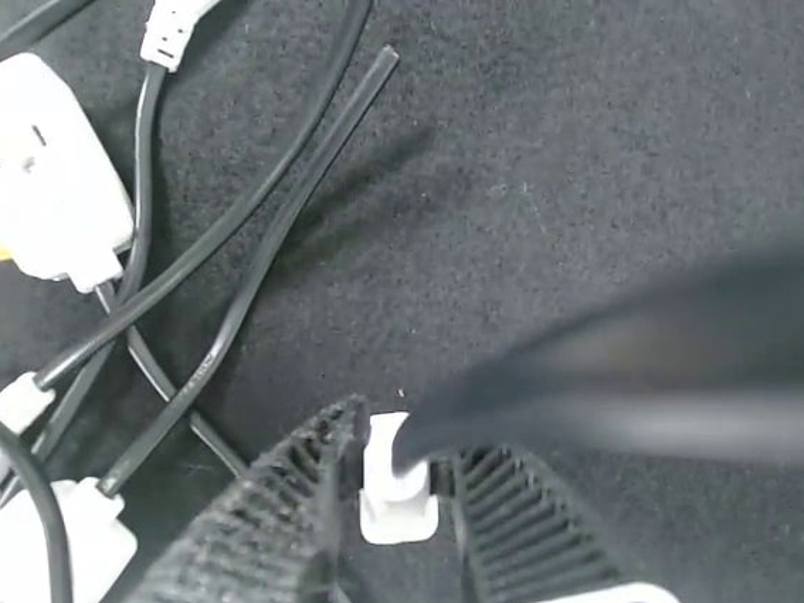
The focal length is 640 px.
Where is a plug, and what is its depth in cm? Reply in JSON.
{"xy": [63, 206], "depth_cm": 16.1}
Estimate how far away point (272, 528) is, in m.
0.09
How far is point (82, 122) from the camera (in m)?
0.16
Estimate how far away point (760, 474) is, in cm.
15.9
